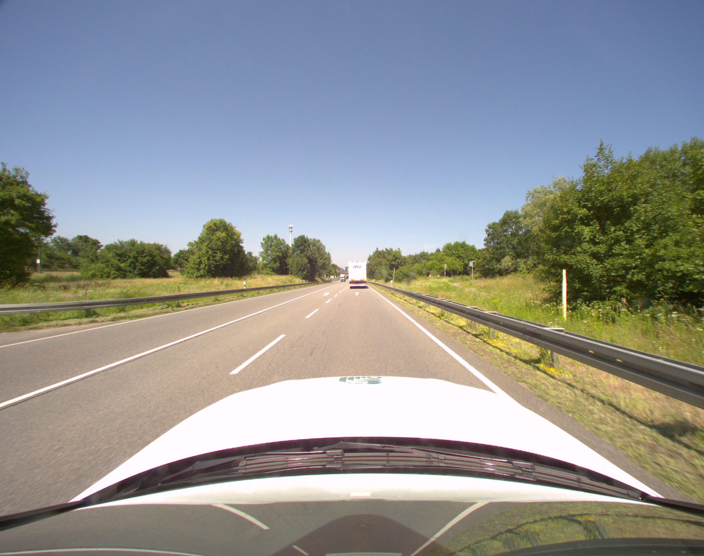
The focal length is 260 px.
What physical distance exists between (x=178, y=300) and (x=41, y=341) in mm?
7346

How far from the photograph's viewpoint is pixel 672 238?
7656 mm

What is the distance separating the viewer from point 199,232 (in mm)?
45666

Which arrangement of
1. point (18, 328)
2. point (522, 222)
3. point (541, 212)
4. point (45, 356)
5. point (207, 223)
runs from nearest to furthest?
point (45, 356)
point (18, 328)
point (541, 212)
point (522, 222)
point (207, 223)

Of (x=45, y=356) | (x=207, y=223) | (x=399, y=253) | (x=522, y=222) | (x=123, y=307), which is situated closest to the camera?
(x=45, y=356)

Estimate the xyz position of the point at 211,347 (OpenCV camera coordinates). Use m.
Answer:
(-3.25, 1.58, 5.89)

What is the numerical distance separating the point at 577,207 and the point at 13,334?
18.6 meters

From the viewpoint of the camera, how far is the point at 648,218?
8.07m

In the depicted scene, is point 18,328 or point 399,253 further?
point 399,253

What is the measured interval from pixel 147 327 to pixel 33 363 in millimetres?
3742

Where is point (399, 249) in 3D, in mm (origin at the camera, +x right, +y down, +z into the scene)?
(9226, -5813, 56410)

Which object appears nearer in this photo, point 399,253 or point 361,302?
point 361,302

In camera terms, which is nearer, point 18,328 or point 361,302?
point 18,328

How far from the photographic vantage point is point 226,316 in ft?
35.6

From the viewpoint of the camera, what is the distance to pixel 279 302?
667 inches

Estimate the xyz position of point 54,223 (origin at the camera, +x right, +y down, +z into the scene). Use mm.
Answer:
(-24116, -4151, 20982)

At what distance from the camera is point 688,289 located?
17.1 feet

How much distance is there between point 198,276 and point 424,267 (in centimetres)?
4527

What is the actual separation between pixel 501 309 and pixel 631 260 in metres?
3.79

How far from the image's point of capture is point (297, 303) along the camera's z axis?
16200 mm

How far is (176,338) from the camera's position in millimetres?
6846

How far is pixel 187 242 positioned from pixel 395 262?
1461 inches

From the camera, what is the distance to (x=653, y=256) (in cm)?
754
